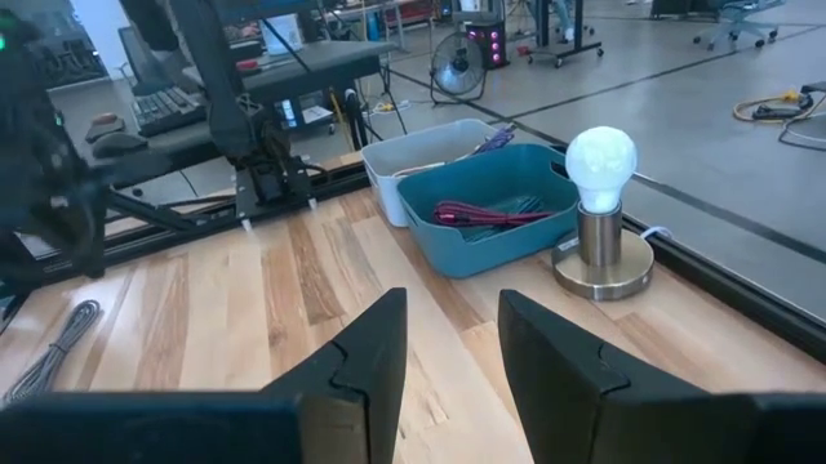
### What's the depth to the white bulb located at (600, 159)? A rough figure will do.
I'd say 35 cm.

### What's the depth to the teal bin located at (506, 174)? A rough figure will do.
I'd say 56 cm.

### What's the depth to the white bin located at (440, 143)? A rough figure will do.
I'd say 66 cm.

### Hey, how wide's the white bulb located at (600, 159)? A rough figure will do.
Just about 6 cm.

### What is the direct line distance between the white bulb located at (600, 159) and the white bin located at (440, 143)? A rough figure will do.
I get 34 cm.

